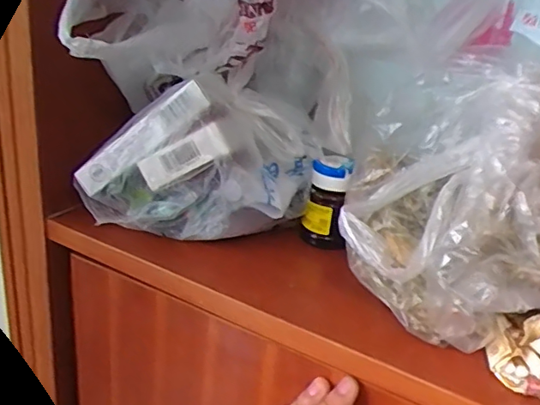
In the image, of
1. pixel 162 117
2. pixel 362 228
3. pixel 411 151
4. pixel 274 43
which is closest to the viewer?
pixel 362 228

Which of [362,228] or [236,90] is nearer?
[362,228]

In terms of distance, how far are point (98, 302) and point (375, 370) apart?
0.266 metres

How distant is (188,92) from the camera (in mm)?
402

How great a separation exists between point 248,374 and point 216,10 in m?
0.300

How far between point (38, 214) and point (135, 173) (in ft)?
0.387

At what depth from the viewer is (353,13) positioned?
0.421 metres

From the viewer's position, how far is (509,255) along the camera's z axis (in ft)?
0.980

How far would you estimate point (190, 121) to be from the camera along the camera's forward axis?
1.335 feet

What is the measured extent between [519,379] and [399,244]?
0.360 ft

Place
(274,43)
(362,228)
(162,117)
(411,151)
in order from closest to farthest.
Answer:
(362,228) → (411,151) → (162,117) → (274,43)

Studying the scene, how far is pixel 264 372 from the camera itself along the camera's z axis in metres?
0.408

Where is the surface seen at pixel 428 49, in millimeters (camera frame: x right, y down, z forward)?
(115, -111, 390)

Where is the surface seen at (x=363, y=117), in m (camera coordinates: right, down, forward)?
(0.075, -0.067, 0.428)

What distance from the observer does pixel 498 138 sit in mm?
326

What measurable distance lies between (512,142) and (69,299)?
1.321ft

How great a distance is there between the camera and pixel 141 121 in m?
0.412

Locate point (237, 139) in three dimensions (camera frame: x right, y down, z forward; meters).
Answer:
(-0.024, -0.048, 0.404)

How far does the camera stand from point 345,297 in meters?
0.405

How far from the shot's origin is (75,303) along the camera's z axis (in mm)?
500

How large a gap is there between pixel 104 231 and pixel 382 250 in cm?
23.3

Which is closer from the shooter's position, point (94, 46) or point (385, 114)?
point (94, 46)

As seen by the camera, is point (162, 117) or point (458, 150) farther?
point (162, 117)
